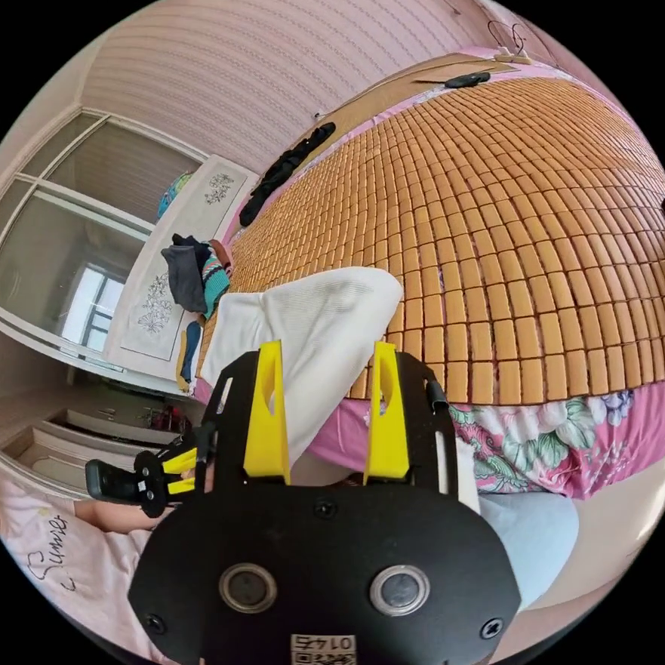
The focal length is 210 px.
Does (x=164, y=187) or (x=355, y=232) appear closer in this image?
(x=355, y=232)

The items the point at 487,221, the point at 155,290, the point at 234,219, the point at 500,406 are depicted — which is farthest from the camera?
the point at 234,219

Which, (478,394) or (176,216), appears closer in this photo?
(478,394)

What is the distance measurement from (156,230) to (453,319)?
1870 millimetres

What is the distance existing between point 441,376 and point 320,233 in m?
0.454

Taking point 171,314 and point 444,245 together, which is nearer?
point 444,245

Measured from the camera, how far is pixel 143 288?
108.1 cm

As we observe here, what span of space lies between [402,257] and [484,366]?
0.666 feet

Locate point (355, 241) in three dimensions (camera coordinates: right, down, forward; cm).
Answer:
(4.7, -18.8, 41.3)

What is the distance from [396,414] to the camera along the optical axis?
74 millimetres

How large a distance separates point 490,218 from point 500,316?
0.492 feet

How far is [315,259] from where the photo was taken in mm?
487

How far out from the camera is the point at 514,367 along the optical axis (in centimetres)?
16.8

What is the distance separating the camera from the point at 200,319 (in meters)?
1.095

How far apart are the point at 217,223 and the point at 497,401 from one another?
1.984 metres

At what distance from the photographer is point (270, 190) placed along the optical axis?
3.520ft

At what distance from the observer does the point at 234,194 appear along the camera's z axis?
159.2 centimetres

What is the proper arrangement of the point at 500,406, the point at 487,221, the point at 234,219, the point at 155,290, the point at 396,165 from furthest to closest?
the point at 234,219, the point at 155,290, the point at 396,165, the point at 487,221, the point at 500,406

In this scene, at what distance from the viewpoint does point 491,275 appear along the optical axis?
21.1 centimetres

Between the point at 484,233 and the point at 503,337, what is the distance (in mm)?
147

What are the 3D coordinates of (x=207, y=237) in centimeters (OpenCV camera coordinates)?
(-98.8, -76.7, 141.5)

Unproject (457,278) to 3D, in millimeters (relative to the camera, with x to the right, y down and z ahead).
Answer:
(161, -70, 241)

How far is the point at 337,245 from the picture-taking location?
0.447m
